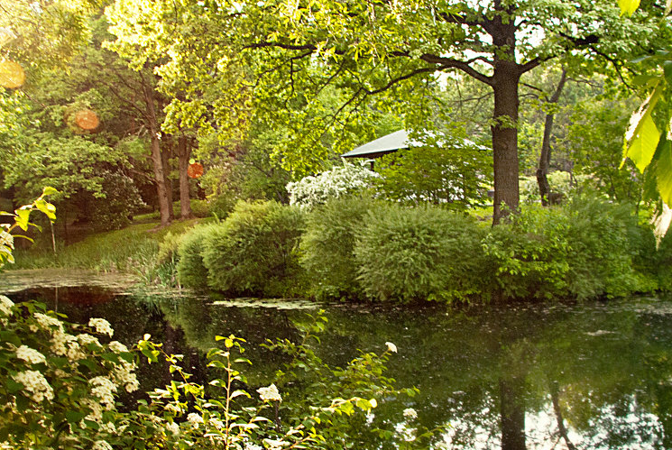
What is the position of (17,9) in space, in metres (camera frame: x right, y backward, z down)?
(-4.52, -9.29, -3.05)

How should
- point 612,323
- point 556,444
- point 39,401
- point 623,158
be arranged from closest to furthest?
point 623,158
point 39,401
point 556,444
point 612,323

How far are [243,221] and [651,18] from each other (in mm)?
7592

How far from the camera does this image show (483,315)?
984cm

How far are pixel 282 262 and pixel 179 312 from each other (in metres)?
2.66

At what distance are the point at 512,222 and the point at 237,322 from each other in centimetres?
488

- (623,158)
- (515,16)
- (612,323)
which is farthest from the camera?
(515,16)

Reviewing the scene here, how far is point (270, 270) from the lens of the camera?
12.7 meters

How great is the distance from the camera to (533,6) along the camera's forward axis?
9.89 m

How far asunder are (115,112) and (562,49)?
1788cm

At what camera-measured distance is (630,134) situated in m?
0.91

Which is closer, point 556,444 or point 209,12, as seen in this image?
point 556,444

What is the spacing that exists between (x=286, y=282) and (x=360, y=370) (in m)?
8.48

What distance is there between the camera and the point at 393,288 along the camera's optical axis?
10750 mm

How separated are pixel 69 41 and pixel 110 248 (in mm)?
10415

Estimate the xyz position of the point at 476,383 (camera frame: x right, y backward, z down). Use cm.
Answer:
(133, -626, 151)

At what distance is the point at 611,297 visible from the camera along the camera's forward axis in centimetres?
1127

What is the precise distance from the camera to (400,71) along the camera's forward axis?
11.8 meters

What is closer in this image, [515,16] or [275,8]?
[275,8]

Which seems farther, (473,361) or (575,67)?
(575,67)

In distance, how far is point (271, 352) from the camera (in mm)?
7255

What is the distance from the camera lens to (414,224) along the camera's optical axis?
10.6 metres

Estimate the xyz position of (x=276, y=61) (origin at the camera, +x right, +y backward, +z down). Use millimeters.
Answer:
(-1035, -11444, -2807)
